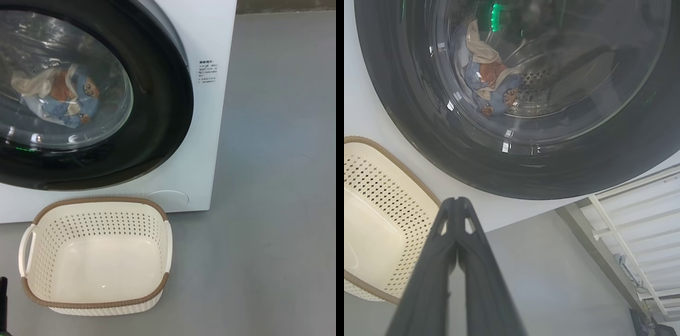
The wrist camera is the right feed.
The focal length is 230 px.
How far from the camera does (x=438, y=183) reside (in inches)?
18.39

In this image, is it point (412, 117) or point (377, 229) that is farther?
point (377, 229)

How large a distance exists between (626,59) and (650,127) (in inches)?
3.76

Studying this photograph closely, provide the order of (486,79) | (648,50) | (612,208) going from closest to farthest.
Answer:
(648,50), (486,79), (612,208)

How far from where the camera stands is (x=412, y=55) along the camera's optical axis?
0.937 feet

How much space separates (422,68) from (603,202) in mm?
1460

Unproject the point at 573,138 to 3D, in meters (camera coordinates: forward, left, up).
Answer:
(0.376, -0.092, 0.047)

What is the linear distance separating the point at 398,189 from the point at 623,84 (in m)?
0.433

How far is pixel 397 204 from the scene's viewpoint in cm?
46.9

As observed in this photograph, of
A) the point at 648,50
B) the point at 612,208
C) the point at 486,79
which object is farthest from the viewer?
the point at 612,208

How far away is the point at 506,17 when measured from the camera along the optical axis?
35.3 centimetres

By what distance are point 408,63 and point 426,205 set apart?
0.963 feet

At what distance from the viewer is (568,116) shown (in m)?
0.393

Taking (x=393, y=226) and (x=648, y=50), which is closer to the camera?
(x=648, y=50)

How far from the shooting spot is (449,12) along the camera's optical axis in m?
0.312

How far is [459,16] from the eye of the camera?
0.341m

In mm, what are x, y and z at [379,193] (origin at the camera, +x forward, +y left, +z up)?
(450, 285, -57)

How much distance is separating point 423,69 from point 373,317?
434 mm

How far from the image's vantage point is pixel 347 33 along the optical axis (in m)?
0.281

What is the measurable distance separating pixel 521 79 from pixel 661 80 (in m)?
0.200

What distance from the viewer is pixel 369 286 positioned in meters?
0.288

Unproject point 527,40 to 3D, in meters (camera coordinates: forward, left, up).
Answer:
(0.375, -0.025, 0.208)
